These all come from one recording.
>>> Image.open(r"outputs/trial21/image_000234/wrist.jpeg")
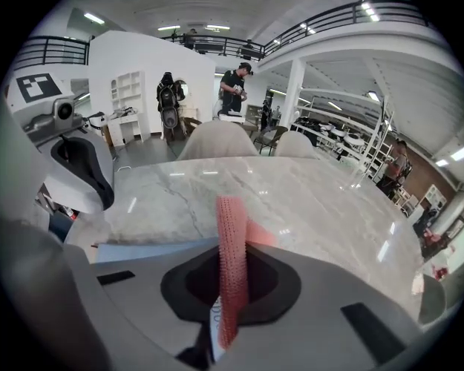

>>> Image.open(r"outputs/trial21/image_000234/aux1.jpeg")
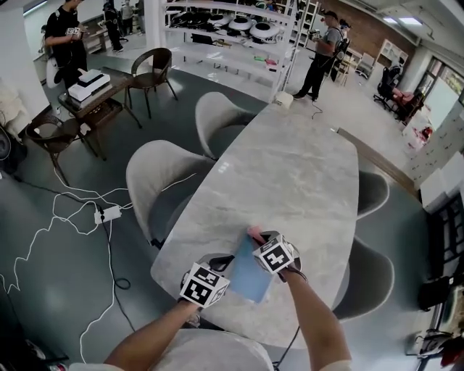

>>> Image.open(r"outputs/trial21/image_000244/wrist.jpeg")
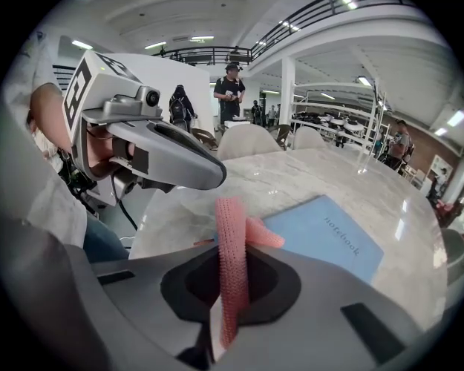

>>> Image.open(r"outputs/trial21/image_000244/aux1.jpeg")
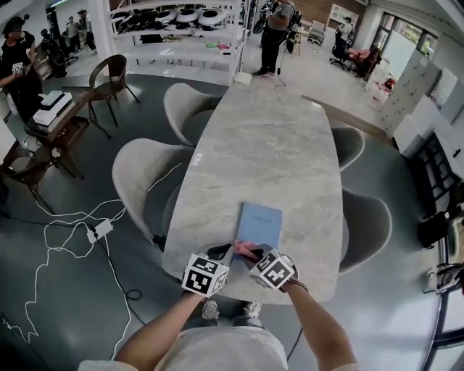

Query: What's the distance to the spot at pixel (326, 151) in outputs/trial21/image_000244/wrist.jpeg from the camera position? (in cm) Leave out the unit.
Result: 44
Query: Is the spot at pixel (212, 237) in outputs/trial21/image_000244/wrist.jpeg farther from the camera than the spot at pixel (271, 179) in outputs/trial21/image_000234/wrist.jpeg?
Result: no
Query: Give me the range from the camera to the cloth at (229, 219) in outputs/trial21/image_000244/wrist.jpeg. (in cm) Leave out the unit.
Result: 9
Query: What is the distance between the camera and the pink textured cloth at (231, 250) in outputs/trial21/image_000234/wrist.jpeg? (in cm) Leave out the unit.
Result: 8
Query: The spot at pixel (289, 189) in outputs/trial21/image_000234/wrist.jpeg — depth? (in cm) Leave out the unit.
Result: 26
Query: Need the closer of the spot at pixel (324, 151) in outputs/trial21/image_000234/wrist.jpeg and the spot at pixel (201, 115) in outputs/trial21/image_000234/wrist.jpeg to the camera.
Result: spot at pixel (324, 151) in outputs/trial21/image_000234/wrist.jpeg
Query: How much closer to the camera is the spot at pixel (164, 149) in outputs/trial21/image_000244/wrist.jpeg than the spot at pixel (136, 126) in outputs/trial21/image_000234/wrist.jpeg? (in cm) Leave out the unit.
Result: 239
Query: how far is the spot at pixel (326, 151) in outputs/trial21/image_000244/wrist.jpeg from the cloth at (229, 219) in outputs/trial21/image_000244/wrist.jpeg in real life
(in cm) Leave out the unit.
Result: 61
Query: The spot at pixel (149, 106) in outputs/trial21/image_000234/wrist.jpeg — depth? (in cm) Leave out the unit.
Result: 230
